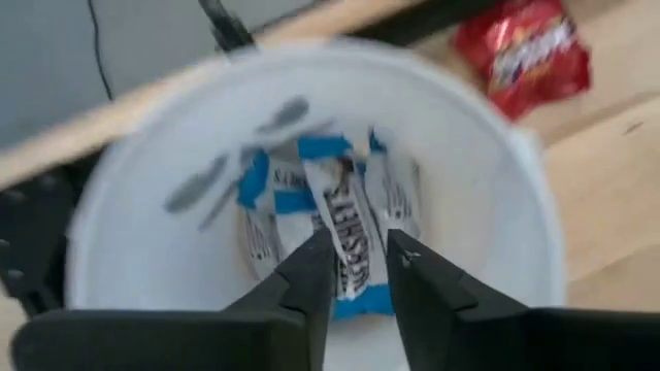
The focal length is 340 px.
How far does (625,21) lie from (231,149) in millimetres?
257

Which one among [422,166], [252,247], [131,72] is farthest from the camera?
[131,72]

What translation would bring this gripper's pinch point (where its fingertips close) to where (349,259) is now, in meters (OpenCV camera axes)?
(-0.002, 0.015, 0.050)

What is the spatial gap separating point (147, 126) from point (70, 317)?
0.074m

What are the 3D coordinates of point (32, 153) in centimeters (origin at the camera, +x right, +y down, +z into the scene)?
(-17.8, -2.1, 19.6)

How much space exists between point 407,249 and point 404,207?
0.080 metres

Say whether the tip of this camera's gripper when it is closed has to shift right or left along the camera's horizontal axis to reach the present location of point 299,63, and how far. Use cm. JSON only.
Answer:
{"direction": "left", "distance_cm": 2.0}

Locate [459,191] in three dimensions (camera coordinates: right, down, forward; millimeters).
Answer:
(54, 1, 141)

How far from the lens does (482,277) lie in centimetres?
13.9

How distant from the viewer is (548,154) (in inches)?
8.45

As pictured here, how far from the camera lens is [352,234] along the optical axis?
0.161m

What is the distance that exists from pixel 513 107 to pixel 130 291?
22.1cm

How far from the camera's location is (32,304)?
192 millimetres

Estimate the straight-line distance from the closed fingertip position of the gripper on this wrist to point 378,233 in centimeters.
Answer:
5.9

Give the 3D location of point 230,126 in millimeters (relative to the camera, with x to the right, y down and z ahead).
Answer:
(-37, -22, 120)

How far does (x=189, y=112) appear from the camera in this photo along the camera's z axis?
0.102 meters

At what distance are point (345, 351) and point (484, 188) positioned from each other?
0.495 ft

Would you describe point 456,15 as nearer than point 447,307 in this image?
No

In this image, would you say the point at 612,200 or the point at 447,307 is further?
the point at 612,200

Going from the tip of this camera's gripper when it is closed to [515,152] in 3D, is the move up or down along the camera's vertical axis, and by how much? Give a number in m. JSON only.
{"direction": "up", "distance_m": 0.030}

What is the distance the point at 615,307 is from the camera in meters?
0.219

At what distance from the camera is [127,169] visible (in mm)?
100

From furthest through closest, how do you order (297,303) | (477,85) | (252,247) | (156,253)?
(477,85)
(252,247)
(156,253)
(297,303)

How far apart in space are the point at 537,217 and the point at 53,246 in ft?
0.778

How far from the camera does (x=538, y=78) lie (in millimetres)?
200

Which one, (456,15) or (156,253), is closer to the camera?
(156,253)

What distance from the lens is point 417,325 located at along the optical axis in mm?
77
